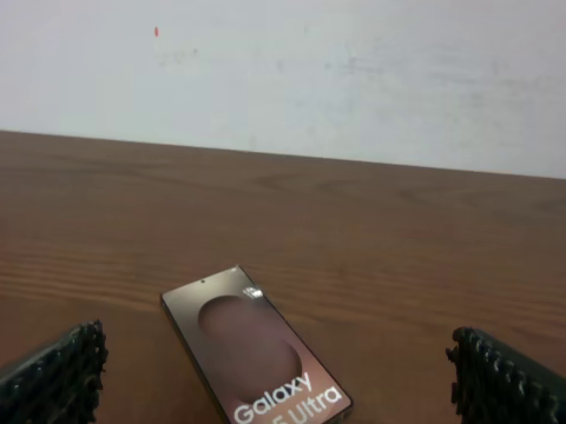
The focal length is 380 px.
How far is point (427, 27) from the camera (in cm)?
52.2
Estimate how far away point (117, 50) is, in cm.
53.7
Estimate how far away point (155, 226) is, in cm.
41.6
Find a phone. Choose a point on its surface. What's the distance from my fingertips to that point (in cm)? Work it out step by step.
Where the fingertips would meet: pixel (284, 347), depth ≈ 9.5 cm
Phone: pixel (270, 384), depth ≈ 25.9 cm
Forward = object depth − fingertip depth = 25.9 − 9.5 = 16.4 cm
Right of the fingertips ≈ -1.1 cm
Down from the fingertips ≈ 8.3 cm
Straight-line distance = √(forward² + right² + down²) = √(16.4² + (-1.1)² + 8.3²) = 18.4 cm
